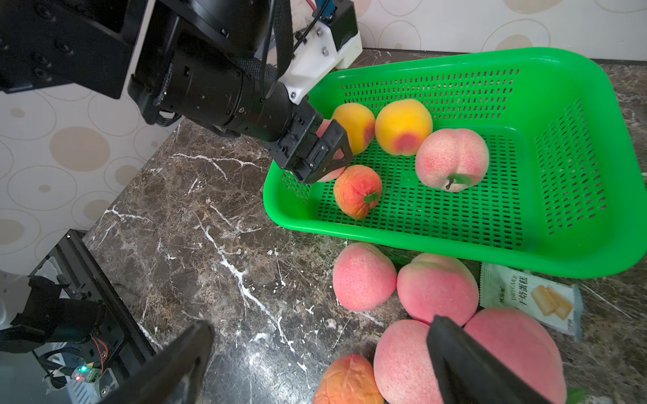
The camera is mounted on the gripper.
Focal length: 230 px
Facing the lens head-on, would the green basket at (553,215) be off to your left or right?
Left
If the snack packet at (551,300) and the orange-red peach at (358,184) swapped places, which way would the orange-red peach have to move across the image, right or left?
Right
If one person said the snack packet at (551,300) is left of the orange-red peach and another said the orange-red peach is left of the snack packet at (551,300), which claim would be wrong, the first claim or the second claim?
The first claim
